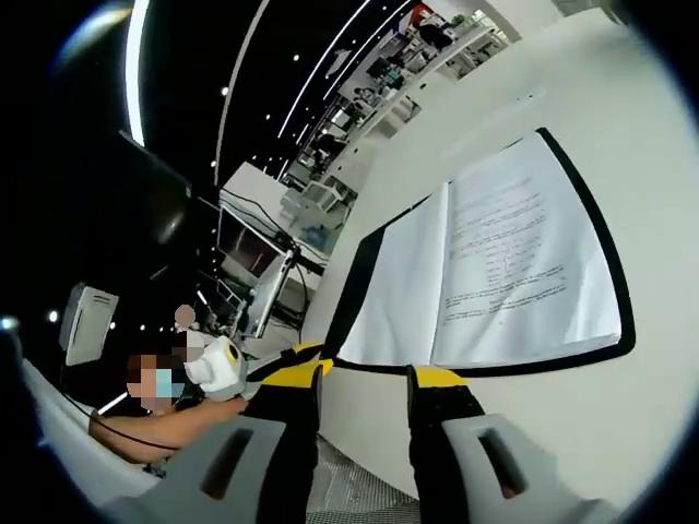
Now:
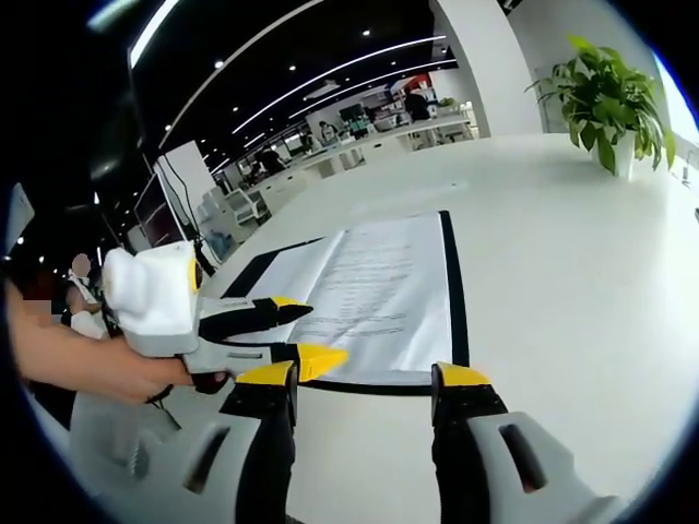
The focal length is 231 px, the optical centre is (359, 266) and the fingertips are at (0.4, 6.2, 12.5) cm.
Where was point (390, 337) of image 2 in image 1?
[555, 300]
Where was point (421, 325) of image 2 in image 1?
[583, 278]
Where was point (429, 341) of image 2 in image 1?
[598, 297]
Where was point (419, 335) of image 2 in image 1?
[586, 291]
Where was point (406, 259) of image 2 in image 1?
[534, 195]
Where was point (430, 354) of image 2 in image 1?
[603, 313]
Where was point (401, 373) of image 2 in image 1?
[576, 345]
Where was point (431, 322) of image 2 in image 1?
[593, 271]
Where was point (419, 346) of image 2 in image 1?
[589, 306]
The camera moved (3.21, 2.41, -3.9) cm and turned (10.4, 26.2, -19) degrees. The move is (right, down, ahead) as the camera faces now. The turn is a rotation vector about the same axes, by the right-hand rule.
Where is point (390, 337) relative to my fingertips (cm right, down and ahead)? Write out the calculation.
Match in image 1: (555, 300)
Lens distortion: too large to triangulate
Depth ≈ 20.6 cm
Right of the camera ≈ 2.9 cm
Down from the camera ≈ 6.6 cm
From the fingertips = (right, down, depth) - fingertips = (2.9, 6.6, 20.6) - (0.4, 6.2, 12.5) = (2.5, 0.4, 8.1) cm
Would closing now pinch that exact spot? no
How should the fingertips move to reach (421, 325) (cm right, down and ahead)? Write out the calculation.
Match in image 1: (583, 278)
Lens distortion: too large to triangulate
Depth ≈ 20.3 cm
Right of the camera ≈ 5.7 cm
Down from the camera ≈ 5.5 cm
From the fingertips = (right, down, depth) - fingertips = (5.7, 5.5, 20.3) - (0.4, 6.2, 12.5) = (5.3, -0.7, 7.8) cm
Would closing now pinch that exact spot? no
